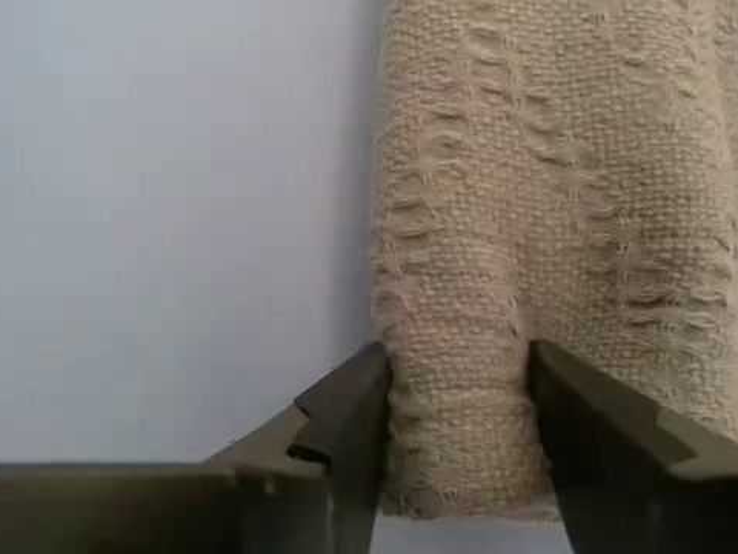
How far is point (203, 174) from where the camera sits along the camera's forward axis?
0.115 m

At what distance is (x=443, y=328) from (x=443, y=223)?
2.1 cm

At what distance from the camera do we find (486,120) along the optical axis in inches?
4.16

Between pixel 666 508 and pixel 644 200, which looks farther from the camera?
pixel 644 200

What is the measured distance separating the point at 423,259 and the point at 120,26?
0.088 m

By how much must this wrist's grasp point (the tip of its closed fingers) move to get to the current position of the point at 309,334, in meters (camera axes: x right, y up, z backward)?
(-0.033, 0.006, -0.006)

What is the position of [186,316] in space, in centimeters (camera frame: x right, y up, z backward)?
(-3.9, -0.8, -11.0)

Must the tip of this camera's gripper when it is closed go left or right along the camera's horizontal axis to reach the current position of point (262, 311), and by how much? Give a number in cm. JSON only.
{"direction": "left", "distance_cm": 4.3}

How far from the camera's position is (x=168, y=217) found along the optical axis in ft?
0.370

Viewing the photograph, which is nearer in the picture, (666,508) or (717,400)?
(666,508)

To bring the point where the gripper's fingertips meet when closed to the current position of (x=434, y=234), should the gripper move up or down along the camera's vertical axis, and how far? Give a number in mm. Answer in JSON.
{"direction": "up", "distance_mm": 27}

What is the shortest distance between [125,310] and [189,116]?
46mm

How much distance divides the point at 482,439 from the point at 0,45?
13.1 centimetres

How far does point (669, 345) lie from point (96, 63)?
14.2 cm

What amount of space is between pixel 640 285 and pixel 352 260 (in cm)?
6.5

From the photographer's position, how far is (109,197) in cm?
11.2

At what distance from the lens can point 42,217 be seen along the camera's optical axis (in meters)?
0.110

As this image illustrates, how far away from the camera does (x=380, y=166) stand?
105mm

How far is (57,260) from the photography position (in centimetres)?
10.9

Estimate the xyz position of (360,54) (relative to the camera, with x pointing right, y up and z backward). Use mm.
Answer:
(-2, 56, -125)

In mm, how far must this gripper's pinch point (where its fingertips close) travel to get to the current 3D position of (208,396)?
54

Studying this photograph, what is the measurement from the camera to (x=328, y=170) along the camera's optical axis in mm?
119

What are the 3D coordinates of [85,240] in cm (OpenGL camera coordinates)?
(-6.0, 0.8, -11.0)

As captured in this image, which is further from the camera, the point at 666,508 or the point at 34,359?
the point at 34,359

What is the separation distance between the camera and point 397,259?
100 mm
